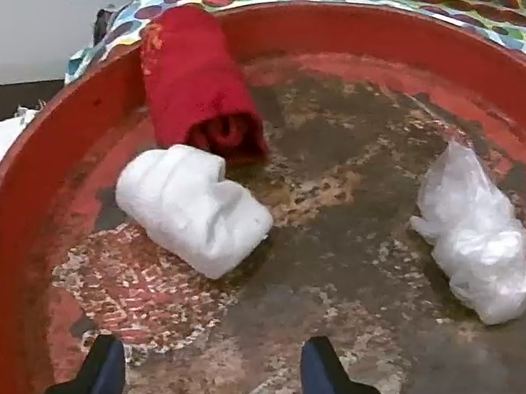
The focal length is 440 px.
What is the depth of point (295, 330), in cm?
17.2
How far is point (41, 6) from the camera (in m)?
0.49
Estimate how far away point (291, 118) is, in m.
0.25
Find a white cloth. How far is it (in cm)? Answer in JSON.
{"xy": [201, 215], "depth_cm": 16.5}
